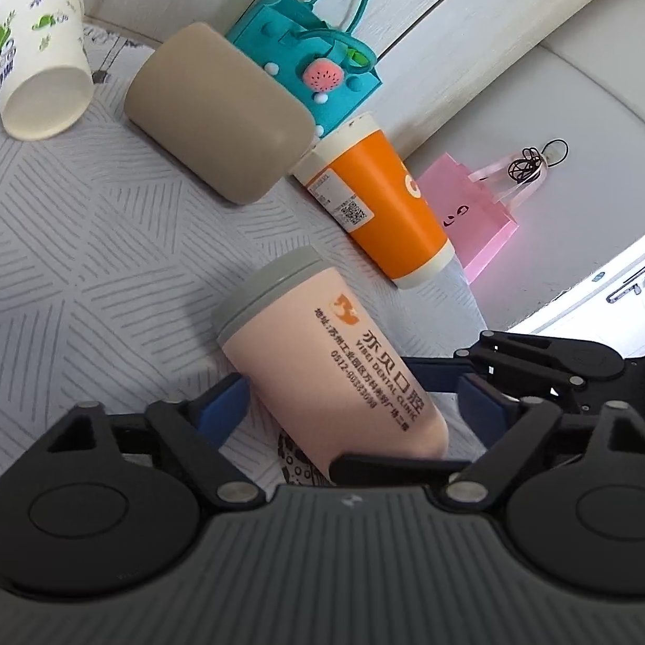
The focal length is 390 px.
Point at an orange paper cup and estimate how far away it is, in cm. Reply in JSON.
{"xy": [354, 173], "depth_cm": 27.6}
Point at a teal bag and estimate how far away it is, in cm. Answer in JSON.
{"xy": [319, 63], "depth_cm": 61.5}
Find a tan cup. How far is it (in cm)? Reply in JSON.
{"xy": [201, 98], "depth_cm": 18.0}
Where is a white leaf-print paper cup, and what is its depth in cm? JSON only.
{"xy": [55, 63], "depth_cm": 11.6}
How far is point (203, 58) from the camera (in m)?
0.174
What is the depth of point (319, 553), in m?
0.047
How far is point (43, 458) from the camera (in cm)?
5.7
